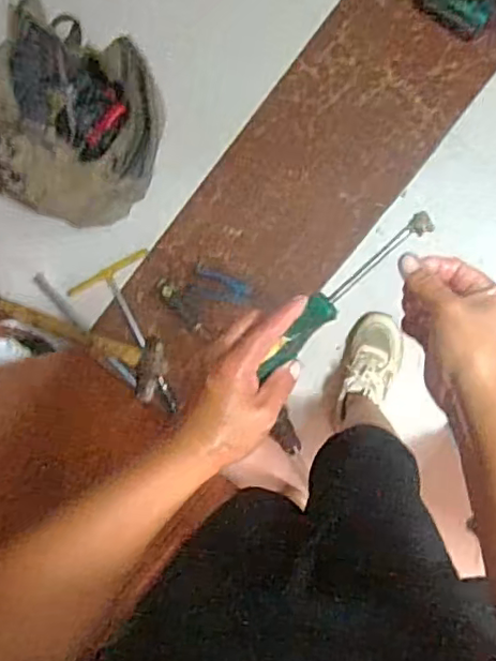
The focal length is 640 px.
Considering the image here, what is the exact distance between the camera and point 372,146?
109.8cm

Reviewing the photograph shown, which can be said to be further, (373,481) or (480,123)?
(480,123)

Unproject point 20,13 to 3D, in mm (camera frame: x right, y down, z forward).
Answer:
(-332, -468, 1000)

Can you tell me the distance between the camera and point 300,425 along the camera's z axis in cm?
118.9

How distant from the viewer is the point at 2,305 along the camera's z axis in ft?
4.064

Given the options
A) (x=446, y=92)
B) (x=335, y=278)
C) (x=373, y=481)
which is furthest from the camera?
(x=335, y=278)

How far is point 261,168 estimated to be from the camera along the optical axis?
1.142 meters

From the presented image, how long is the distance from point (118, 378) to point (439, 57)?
2.591 feet

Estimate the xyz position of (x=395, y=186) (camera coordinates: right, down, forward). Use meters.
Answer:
(0.263, -0.254, 1.115)

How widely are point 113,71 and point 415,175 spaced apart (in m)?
0.525

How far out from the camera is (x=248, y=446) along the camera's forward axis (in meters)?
0.445

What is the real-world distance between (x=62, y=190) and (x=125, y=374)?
0.344 metres

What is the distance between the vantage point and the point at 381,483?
0.762 m

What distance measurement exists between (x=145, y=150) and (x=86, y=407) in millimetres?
450

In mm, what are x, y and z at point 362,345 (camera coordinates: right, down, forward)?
(204, 27, 1111)

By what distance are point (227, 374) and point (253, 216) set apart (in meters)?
0.767

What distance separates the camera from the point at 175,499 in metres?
0.423

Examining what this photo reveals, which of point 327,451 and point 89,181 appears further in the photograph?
point 89,181

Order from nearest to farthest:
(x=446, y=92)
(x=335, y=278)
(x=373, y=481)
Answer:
(x=373, y=481) < (x=446, y=92) < (x=335, y=278)

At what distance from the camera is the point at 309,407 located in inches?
46.78

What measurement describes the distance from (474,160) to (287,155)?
326mm

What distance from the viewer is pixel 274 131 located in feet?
3.681
